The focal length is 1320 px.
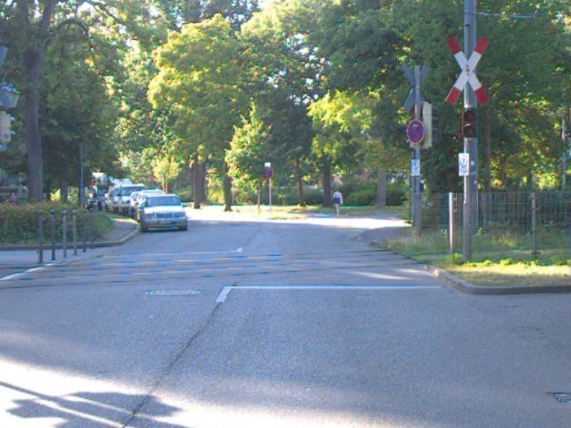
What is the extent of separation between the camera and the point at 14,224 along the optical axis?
3627cm

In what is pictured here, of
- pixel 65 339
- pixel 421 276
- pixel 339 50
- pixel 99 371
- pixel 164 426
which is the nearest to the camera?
pixel 164 426

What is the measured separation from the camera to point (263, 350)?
13.1 metres

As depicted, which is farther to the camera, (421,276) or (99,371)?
(421,276)

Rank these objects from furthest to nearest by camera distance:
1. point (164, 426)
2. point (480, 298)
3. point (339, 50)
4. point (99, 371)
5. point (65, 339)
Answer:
point (339, 50) → point (480, 298) → point (65, 339) → point (99, 371) → point (164, 426)

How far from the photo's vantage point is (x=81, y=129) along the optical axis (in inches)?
2215

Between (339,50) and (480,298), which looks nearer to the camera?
(480,298)

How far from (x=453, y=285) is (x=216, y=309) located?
4934mm

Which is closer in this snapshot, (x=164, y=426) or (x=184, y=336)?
(x=164, y=426)

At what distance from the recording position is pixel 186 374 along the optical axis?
11529 mm

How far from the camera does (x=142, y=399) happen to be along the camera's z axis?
10.2m

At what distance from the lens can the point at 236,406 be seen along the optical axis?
991cm

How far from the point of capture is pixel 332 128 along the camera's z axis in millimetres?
77767

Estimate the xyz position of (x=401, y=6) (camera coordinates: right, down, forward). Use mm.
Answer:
(3952, -6720, 44544)

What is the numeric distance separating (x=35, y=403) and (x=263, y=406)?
174 centimetres

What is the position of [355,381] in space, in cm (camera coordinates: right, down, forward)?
(58, 133, 1103)

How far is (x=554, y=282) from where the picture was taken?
18940 millimetres

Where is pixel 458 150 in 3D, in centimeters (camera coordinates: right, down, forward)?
(537, -188, 4074)

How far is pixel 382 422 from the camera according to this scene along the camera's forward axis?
9.01 m

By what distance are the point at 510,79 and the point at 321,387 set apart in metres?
29.7

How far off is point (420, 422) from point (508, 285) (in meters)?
10.2

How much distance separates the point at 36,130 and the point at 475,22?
17.4 metres

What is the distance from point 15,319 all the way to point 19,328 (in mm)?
1017
